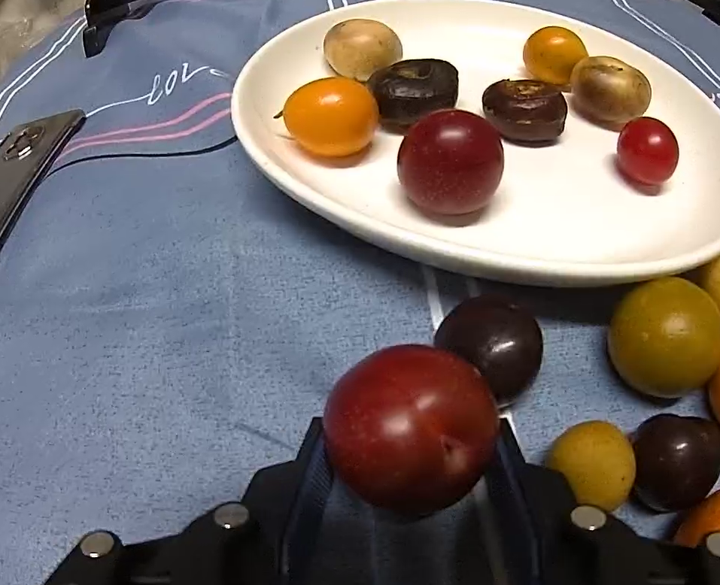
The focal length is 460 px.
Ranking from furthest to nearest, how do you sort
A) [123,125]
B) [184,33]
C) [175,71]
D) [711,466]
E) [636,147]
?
[184,33]
[175,71]
[123,125]
[636,147]
[711,466]

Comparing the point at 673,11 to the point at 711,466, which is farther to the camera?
the point at 673,11

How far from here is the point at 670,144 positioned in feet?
0.53

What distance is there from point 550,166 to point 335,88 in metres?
0.10

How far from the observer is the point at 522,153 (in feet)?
0.65

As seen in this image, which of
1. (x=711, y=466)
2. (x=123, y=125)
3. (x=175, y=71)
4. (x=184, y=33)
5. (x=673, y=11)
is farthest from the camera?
(x=673, y=11)

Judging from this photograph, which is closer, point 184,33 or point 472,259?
point 472,259

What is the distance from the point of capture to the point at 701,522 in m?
0.08

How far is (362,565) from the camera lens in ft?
0.34

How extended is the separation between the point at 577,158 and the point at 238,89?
160 millimetres

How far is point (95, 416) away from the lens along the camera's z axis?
5.16 inches

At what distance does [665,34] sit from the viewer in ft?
1.08

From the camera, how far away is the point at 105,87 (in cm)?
28.4

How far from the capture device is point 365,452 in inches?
3.66

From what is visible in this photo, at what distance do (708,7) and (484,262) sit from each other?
4.495ft

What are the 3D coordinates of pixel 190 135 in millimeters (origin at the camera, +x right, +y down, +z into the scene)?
(-91, -83, 224)

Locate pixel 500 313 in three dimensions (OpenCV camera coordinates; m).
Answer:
(0.038, 0.006, 0.121)

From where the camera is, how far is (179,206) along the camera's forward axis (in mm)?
188

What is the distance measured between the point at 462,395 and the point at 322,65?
8.27 inches

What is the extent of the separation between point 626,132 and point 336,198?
13.1 centimetres

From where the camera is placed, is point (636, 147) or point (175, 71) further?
point (175, 71)

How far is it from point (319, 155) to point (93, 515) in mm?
160

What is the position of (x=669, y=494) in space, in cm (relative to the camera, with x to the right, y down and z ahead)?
(8.0, 5.3, 9.3)
